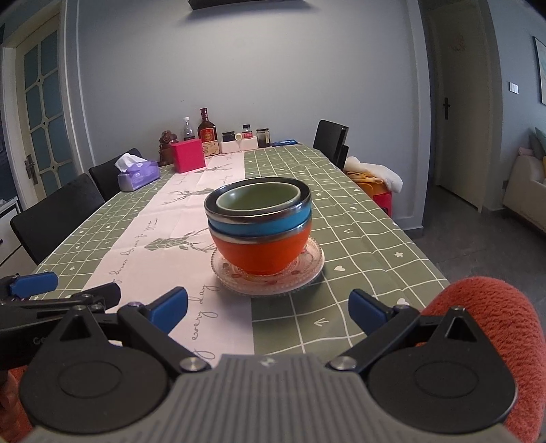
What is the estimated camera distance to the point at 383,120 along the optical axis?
136.5 cm

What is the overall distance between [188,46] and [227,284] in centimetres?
138.5

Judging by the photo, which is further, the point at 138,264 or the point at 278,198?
the point at 138,264

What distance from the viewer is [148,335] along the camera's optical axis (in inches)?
2.68

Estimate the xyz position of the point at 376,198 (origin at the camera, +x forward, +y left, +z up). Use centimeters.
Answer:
(121.0, -54.6, 15.7)

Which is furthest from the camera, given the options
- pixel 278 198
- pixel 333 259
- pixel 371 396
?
pixel 333 259

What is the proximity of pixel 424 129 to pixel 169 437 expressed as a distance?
184.7 centimetres

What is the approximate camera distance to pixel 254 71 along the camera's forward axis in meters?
1.204

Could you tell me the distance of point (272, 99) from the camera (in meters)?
1.282

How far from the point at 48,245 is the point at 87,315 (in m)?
0.684

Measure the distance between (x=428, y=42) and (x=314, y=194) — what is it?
2961 mm

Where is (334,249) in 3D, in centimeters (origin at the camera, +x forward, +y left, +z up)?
(40.0, -10.5, -3.1)

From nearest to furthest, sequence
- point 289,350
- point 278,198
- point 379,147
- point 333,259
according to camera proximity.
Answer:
point 289,350 < point 278,198 < point 333,259 < point 379,147

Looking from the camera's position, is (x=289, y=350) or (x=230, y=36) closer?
(x=289, y=350)

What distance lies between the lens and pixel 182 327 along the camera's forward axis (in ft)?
0.918

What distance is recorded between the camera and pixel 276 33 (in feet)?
3.631

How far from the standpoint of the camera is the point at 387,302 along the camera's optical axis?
0.274 m

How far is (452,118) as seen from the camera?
83.10 inches

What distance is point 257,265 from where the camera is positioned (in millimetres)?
299

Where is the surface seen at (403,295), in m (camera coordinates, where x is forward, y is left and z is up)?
(0.279, -0.167, -0.082)

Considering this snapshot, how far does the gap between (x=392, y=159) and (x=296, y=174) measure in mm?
1033

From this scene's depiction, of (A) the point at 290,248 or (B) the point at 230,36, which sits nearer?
(A) the point at 290,248

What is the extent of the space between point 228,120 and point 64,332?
4.637ft
